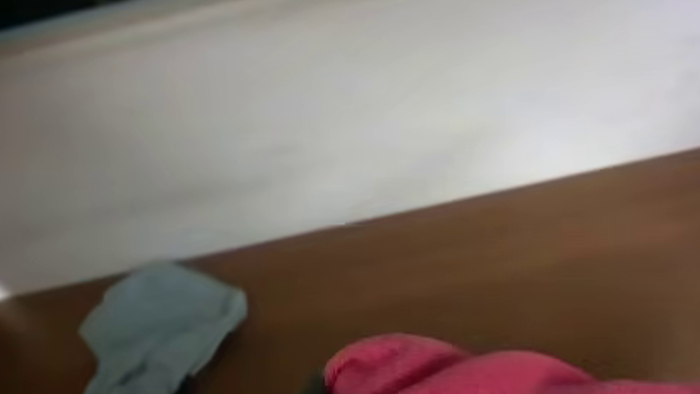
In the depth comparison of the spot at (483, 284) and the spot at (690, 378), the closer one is the spot at (690, 378).
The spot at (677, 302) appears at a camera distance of 65.8cm.
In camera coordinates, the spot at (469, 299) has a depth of 71.0cm.
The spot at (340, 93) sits 66.7cm from the camera.
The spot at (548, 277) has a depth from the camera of 71.4cm.
